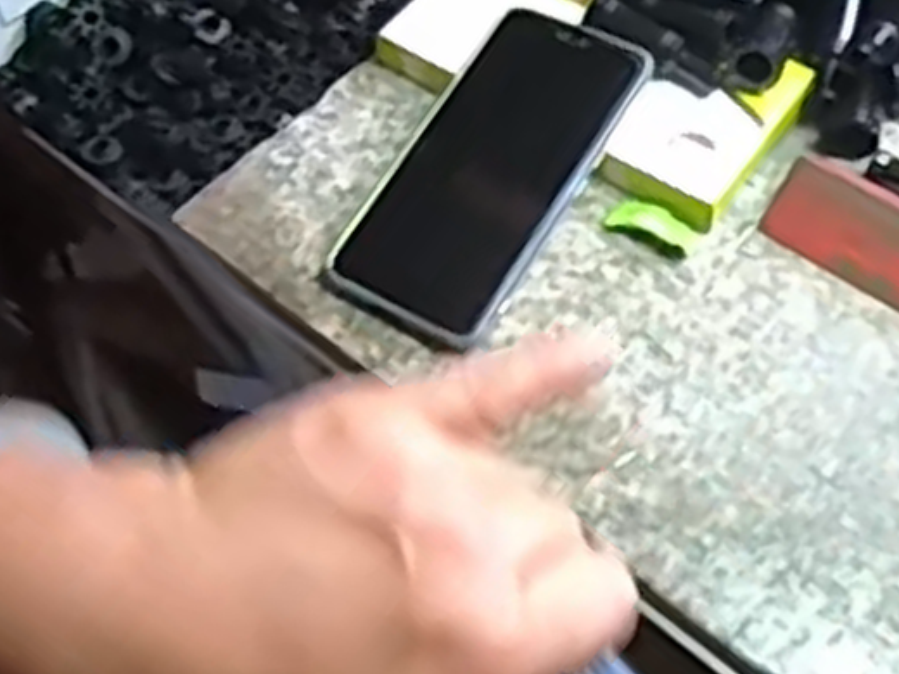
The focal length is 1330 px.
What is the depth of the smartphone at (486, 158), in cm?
55.6
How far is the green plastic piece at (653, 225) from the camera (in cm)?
55.3
